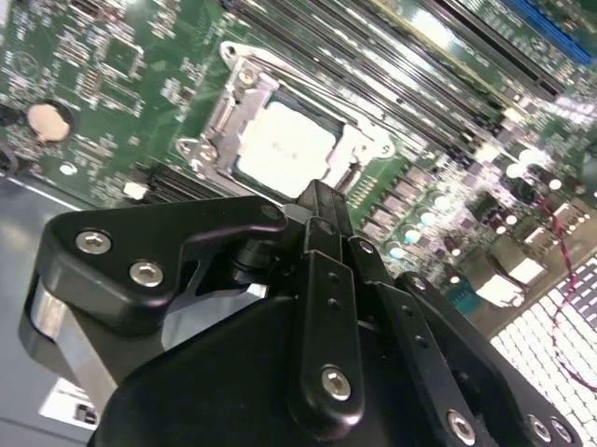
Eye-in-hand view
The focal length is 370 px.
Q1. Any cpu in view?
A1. Yes.

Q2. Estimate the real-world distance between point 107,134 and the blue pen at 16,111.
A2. Blue pen not visible.

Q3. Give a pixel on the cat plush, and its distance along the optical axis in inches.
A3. Not in frame.

